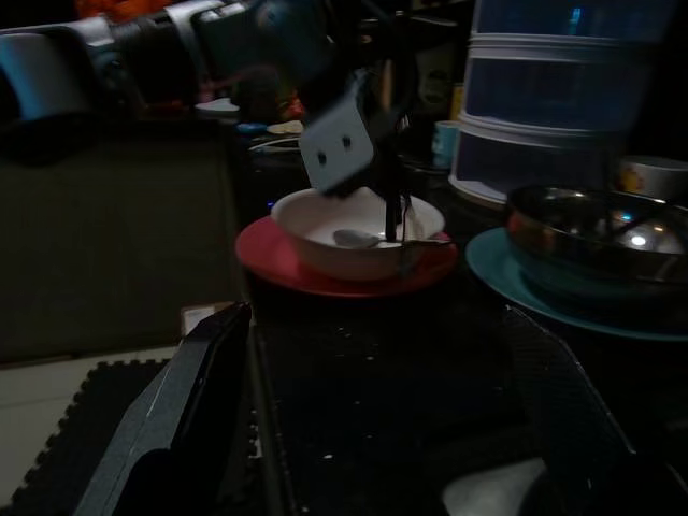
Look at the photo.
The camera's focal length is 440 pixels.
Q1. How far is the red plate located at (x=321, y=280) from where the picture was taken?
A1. 36.3cm

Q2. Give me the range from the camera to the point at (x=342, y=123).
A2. 24.2cm

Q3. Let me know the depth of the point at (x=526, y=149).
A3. 57.0cm

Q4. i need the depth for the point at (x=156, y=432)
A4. 6.7cm

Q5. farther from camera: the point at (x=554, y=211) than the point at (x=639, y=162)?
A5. no

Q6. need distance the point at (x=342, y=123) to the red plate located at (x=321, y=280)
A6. 15.5cm

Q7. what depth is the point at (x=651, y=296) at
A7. 29.5cm

